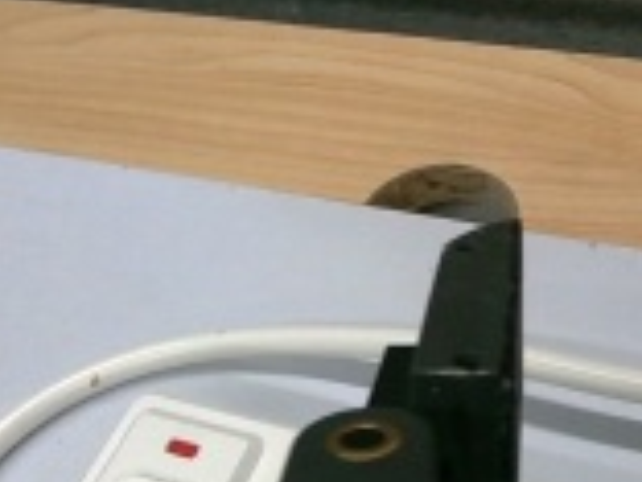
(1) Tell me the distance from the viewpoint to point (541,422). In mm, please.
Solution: It's 194 millimeters away.
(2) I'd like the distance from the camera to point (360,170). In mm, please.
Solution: Its depth is about 296 millimeters.
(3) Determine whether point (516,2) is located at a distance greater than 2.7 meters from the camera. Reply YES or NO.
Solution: NO
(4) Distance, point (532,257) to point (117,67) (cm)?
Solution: Just about 20.3 centimeters.
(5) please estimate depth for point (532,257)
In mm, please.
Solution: 225 millimeters from the camera.
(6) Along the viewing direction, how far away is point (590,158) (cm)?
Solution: 27.3 centimeters.
